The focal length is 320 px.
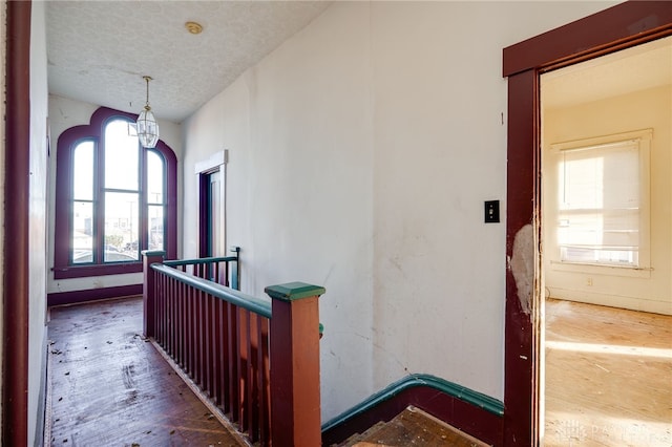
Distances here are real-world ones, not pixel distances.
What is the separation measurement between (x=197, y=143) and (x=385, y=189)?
3.84 meters

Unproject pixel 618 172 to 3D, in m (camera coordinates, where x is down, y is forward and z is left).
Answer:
(-0.65, 4.08, -3.61)

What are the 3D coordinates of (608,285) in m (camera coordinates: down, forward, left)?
(0.81, 4.14, -3.54)

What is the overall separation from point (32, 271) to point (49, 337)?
8.90 ft

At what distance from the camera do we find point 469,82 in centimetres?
172

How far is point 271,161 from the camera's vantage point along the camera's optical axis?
3.25 m

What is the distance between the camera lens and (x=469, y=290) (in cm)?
171

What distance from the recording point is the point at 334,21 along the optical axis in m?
2.54

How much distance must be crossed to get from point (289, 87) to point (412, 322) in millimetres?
2353

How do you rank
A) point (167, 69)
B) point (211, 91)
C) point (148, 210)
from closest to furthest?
point (167, 69) → point (211, 91) → point (148, 210)

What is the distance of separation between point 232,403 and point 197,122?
4.29m

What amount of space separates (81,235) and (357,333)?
4.52 metres

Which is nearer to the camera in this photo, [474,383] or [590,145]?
[474,383]

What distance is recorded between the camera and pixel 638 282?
3.90 meters

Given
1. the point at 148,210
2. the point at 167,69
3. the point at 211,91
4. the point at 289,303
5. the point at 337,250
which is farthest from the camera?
the point at 148,210

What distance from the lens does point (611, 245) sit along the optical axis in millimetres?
4160

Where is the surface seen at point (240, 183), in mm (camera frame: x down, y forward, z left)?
(-480, 3791, 1128)

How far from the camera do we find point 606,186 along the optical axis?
420cm

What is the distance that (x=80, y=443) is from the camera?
63.5 inches

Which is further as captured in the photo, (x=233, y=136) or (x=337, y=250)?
(x=233, y=136)

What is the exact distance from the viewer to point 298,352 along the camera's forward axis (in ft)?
4.14

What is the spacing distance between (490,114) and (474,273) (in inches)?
32.5

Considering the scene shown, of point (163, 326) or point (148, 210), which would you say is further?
point (148, 210)
